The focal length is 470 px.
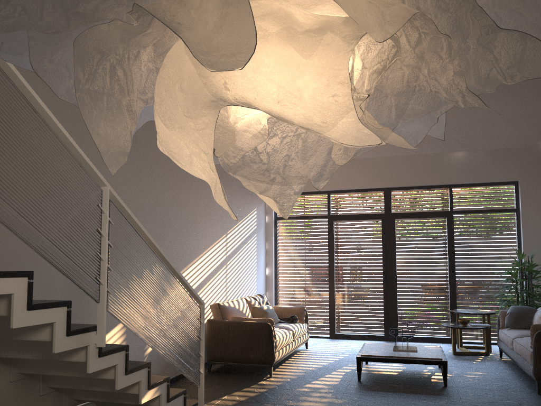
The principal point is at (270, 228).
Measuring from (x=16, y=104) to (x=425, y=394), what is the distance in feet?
15.4

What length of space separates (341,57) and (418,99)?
1.27 feet

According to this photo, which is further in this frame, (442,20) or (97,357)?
(97,357)

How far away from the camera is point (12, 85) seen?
2266 mm

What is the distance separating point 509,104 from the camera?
5.93 metres

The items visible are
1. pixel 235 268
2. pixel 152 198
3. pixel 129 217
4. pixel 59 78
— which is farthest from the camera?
pixel 235 268

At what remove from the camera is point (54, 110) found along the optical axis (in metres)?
3.85

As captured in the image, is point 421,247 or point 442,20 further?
point 421,247

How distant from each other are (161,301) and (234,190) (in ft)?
14.6

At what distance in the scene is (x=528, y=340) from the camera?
574 centimetres

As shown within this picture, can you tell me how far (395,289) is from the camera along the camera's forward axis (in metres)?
8.84

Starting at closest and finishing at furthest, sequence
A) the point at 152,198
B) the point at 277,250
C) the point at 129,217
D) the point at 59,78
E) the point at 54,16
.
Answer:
the point at 54,16
the point at 59,78
the point at 129,217
the point at 152,198
the point at 277,250

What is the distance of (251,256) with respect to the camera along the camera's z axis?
28.3ft

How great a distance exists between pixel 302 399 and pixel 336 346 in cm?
341

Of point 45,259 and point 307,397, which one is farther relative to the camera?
point 307,397

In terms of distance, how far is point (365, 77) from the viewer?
944 millimetres

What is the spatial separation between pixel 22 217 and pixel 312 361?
17.6 ft

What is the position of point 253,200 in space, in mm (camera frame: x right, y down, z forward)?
(-323, -528, 8790)

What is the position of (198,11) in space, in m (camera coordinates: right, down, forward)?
(-0.09, -0.27, 0.59)

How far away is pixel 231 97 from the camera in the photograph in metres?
0.72

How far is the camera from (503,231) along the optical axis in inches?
333

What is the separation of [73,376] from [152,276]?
86 centimetres

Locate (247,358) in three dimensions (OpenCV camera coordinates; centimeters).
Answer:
(-29, 165, 596)
